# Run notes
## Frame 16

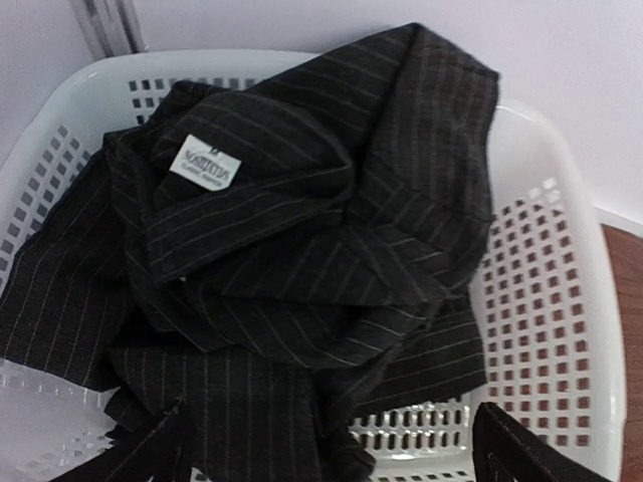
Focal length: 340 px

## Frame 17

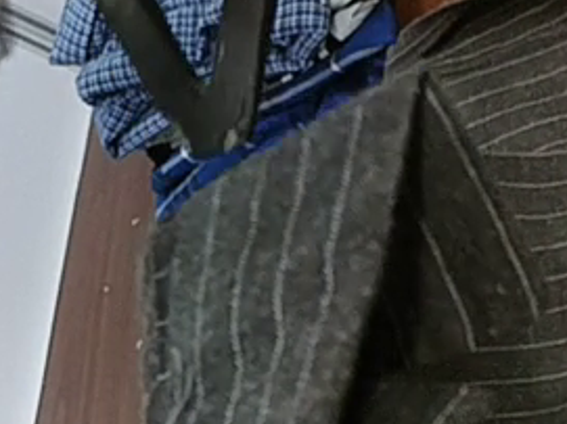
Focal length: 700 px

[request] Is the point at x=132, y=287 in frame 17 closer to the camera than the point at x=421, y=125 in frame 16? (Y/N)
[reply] N
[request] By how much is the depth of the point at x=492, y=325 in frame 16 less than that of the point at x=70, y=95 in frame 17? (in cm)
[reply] 53 centimetres
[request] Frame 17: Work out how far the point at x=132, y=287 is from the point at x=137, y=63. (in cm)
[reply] 38 centimetres
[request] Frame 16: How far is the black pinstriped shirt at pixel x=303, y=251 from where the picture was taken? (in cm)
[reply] 16 centimetres
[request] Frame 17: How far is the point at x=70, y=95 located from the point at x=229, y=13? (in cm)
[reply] 64 centimetres
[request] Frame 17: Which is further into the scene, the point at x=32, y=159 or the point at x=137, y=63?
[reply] the point at x=32, y=159
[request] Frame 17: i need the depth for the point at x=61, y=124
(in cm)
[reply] 72 centimetres
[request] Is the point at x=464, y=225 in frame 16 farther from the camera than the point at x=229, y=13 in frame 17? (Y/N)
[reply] Y
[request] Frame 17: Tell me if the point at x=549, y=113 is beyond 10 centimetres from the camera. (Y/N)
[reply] Y
